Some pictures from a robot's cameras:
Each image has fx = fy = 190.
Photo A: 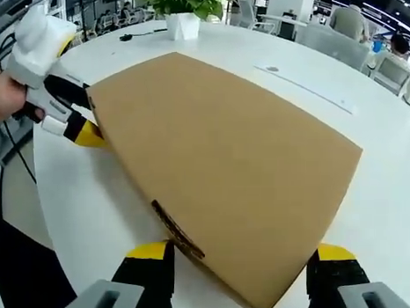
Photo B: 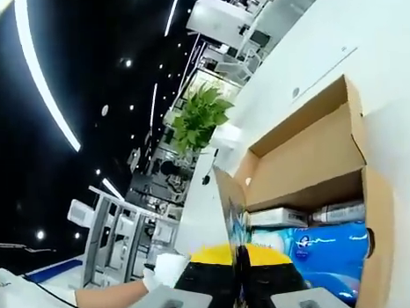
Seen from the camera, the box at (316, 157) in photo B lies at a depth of 22.7 cm.
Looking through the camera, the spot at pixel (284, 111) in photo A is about 15.9 cm away.
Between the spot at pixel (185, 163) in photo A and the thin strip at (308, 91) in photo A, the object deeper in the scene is the thin strip at (308, 91) in photo A.
